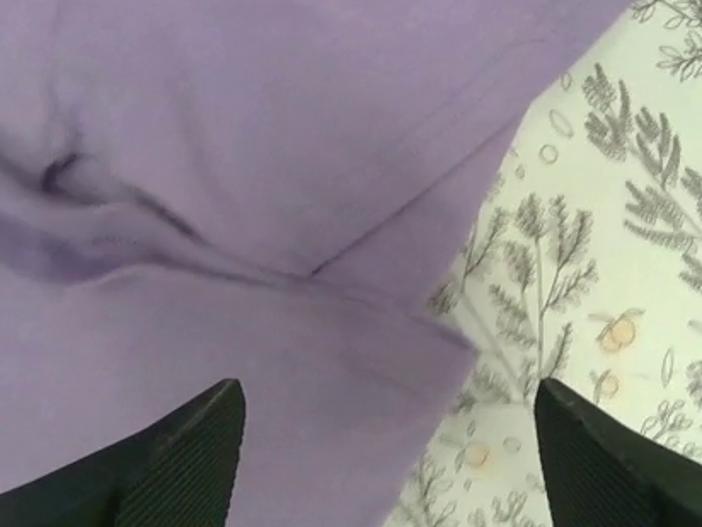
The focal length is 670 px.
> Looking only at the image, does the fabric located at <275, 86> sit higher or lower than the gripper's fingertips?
higher
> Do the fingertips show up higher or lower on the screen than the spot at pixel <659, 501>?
higher
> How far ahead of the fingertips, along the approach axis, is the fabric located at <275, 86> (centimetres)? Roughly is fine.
12 centimetres
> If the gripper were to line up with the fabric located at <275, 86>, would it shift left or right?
left
